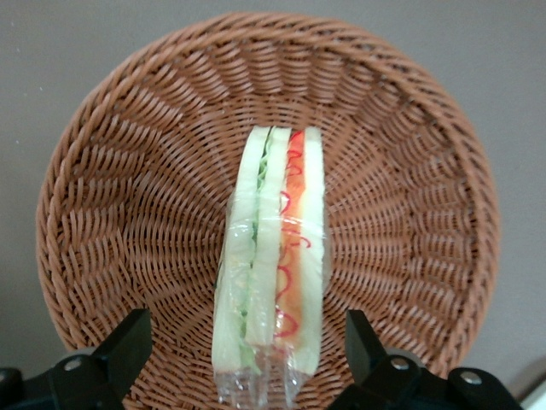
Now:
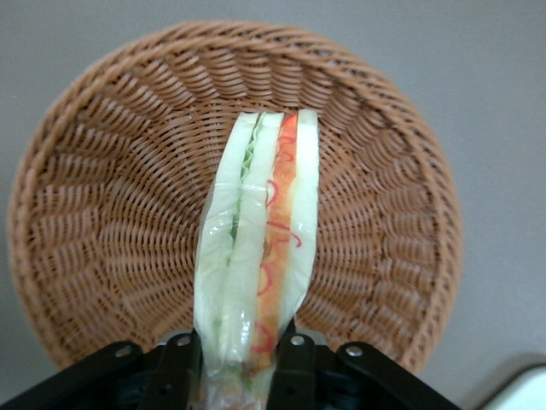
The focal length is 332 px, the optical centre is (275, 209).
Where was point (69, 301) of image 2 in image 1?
[94, 298]
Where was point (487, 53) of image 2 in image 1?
[516, 54]
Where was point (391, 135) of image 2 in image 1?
[430, 131]
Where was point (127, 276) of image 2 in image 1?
[152, 274]
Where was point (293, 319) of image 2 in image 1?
on the gripper
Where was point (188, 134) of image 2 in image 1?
[220, 129]
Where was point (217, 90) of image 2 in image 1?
[251, 85]
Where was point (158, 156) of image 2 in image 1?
[188, 151]
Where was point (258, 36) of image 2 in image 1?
[301, 29]
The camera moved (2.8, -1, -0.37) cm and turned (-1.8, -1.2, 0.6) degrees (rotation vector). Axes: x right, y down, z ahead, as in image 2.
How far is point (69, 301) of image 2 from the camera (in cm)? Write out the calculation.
In image 1: (94, 298)
Lens distortion: small
With the camera's turn undone = (94, 298) rotated by (1.8, 1.2, -0.6) degrees = (105, 288)
Disparity in x = 105 − 69 = 36 px
Pixels from centre = 105 − 275 = -170 px
Depth = (focal length × move right − pixels from centre × move ahead) ÷ disparity = (332 × 2.8 − (-170) × (-0.37)) ÷ 36 = (929.6 − 62.9) ÷ 36 = 866.7 ÷ 36 = 24.1 cm
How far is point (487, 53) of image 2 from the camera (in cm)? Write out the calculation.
In image 1: (516, 54)
Lens distortion: small
With the camera's turn undone = (516, 54) rotated by (1.8, 1.2, -0.6) degrees = (529, 36)
Disparity in x = 529 − 487 = 42 px
Pixels from centre = 529 − 275 = 254 px
Depth = (focal length × move right − pixels from centre × move ahead) ÷ disparity = (332 × 2.8 − 254 × (-0.37)) ÷ 42 = (929.6 − (-93.98)) ÷ 42 = 1023.58 ÷ 42 = 24.4 cm
